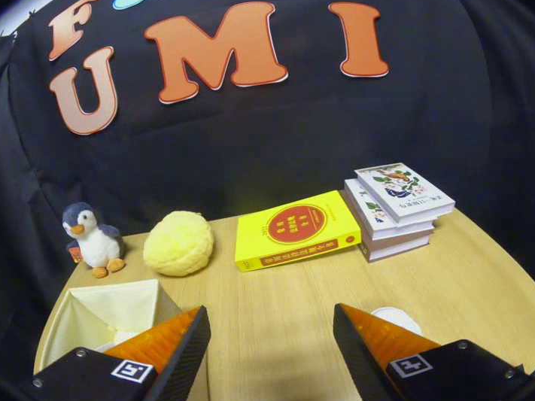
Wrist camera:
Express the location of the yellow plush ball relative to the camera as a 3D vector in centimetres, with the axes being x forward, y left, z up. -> (46.6, 17.7, -8.7)
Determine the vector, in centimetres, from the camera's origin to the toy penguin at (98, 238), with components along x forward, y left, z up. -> (52.2, 43.3, -8.5)
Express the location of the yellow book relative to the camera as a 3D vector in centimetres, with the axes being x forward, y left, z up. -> (50.5, -8.6, -4.2)
